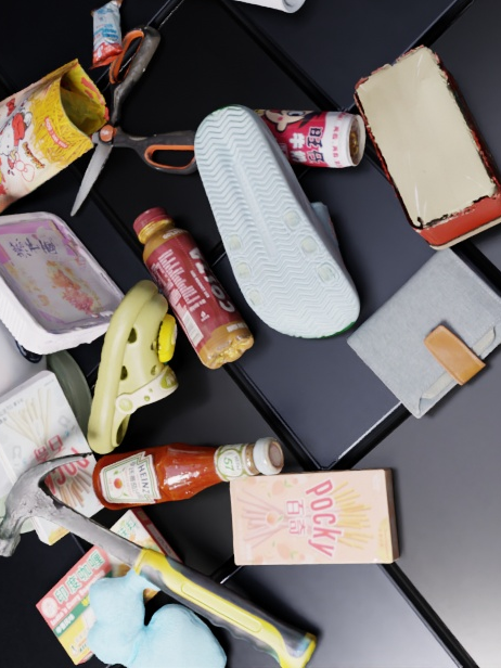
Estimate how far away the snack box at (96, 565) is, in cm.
102.9
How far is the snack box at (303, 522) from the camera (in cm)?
94.1
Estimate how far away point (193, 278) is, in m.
0.986
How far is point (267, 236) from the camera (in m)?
0.931
